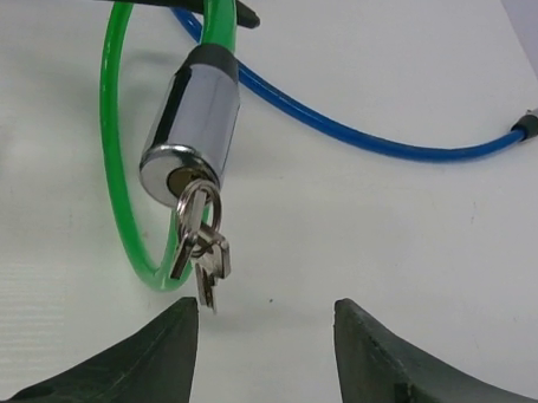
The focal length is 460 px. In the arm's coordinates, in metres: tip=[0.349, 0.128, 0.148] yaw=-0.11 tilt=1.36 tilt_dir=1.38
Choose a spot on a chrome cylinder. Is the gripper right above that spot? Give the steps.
Chrome cylinder: pixel (192, 118)
Spot straight below the gripper: (184, 390)
Offset right in the image ≈ -0.034 m
Offset up in the image ≈ 0.034 m
Image right, in the arm's axes = (cos(yaw), sin(yaw)) = (cos(-0.11), sin(-0.11)) = (0.994, -0.110)
Image up, in the arm's axes = (-sin(yaw), cos(yaw)) = (0.110, 0.994)
Move = offset right * image right + offset up * image up = -0.034 * (0.994, -0.110) + 0.034 * (0.110, 0.994) = (-0.030, 0.038) m
Target = tip + move = (0.349, 0.128) + (-0.030, 0.038) = (0.319, 0.166) m
Distance to move = sqrt((-0.030)^2 + 0.038^2) = 0.048 m
Lined up (within 0.02 m)? 0.048 >= 0.02, so no
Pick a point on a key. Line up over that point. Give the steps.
Key: pixel (193, 200)
Spot straight below the gripper: (184, 390)
Offset right in the image ≈ -0.032 m
Offset up in the image ≈ 0.013 m
Image right, in the arm's axes = (cos(yaw), sin(yaw)) = (cos(-0.11), sin(-0.11)) = (0.994, -0.110)
Image up, in the arm's axes = (-sin(yaw), cos(yaw)) = (0.110, 0.994)
Move = offset right * image right + offset up * image up = -0.032 * (0.994, -0.110) + 0.013 * (0.110, 0.994) = (-0.030, 0.016) m
Target = tip + move = (0.349, 0.128) + (-0.030, 0.016) = (0.319, 0.144) m
Distance to move = sqrt((-0.030)^2 + 0.016^2) = 0.034 m
Lined up before the move (within 0.02 m)? 0.034 >= 0.02, so no
